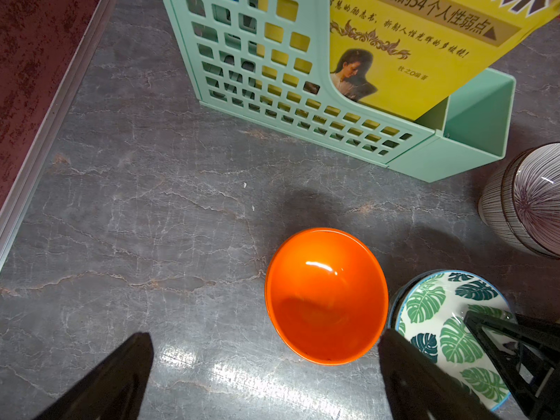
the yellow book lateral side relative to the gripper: Right
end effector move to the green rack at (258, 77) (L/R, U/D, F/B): 6 millimeters to the left, 90 millimeters up, 194 millimeters forward
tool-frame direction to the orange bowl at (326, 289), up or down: Down
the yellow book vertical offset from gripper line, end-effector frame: 108 millimeters up
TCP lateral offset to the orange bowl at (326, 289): 67 millimeters to the right
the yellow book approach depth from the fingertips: 141 millimeters
